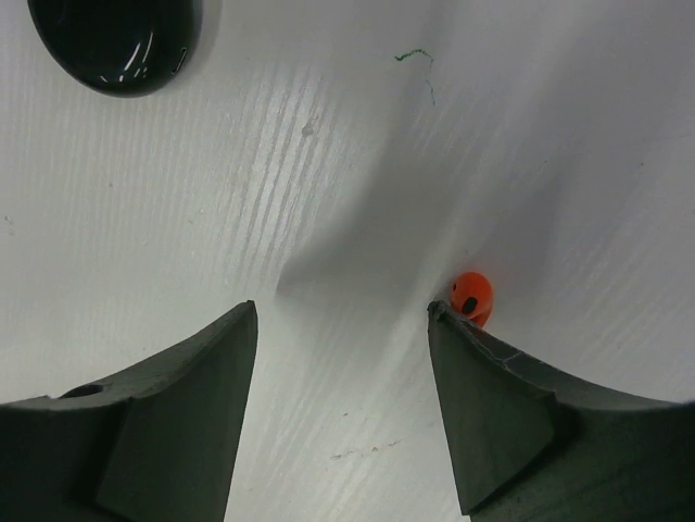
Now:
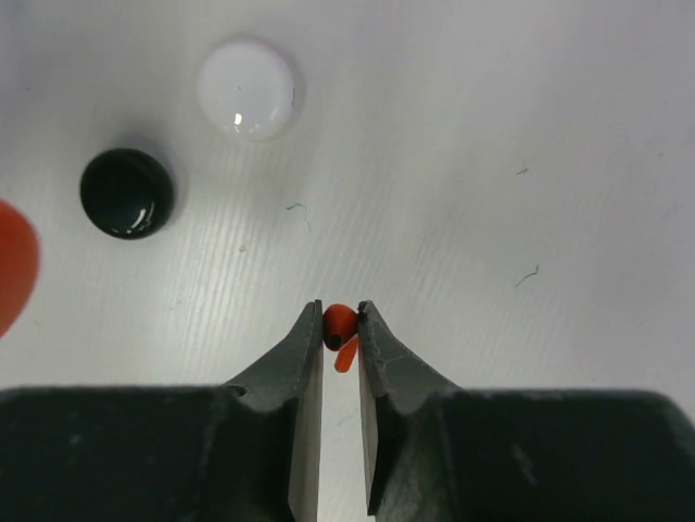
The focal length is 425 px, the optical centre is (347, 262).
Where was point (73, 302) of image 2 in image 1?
[52, 196]
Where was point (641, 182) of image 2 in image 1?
out of view
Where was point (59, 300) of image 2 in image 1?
[32, 190]
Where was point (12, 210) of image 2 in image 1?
moved
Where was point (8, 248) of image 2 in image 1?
out of view
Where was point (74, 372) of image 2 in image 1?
[61, 295]
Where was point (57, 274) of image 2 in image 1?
[26, 150]
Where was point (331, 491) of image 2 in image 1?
[403, 506]
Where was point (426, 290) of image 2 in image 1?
[633, 239]
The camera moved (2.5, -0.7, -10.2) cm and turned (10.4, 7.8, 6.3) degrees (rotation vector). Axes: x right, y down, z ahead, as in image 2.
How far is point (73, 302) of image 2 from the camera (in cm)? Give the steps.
In image 1: (52, 196)
Lens distortion: small
Without the rotation = (52, 196) rotated by (-10.4, -7.8, -6.3) degrees = (-43, 310)
Shift in x = -43 − 73 = -116 px
Pixels from centre = -43 − 347 = -390 px
Depth = (focal length × move right − pixels from centre × move ahead) / shift = (425 × 2.5 − (-390) × (-10.2)) / (-116) = (1062.5 − 3978) / (-116) = -2915.5 / (-116) = 25.1 cm
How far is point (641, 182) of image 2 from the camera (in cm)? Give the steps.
In image 1: out of view, so can't triangulate
Estimated depth ≈ 22.5 cm
